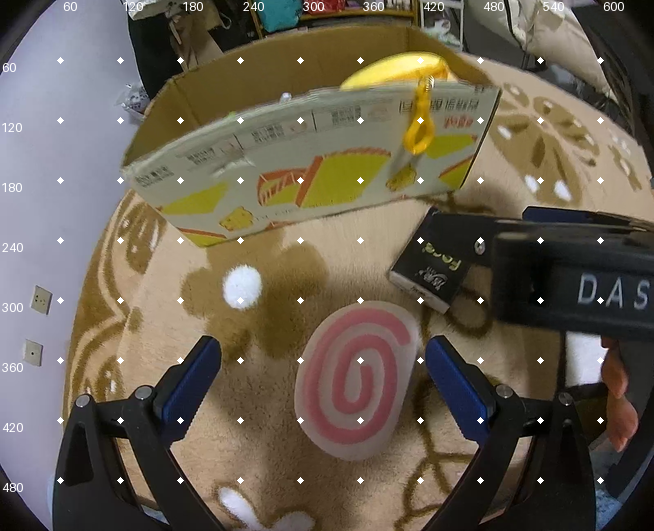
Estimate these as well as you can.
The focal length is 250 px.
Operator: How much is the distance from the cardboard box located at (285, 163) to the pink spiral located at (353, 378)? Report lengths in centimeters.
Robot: 12.1
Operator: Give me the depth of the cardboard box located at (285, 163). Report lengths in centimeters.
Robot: 13.9
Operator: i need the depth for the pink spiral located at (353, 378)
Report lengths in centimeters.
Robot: 10.6
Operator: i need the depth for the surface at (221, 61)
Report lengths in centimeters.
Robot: 16.2
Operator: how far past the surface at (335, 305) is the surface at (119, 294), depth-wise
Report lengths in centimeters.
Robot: 4.3
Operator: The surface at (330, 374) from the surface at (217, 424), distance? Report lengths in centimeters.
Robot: 10.4
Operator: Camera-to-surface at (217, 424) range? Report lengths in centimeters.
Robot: 14.1
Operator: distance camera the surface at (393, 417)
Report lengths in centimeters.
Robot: 9.6
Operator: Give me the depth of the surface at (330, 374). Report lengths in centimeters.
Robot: 10.9
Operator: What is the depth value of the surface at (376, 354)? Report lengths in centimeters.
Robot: 10.8
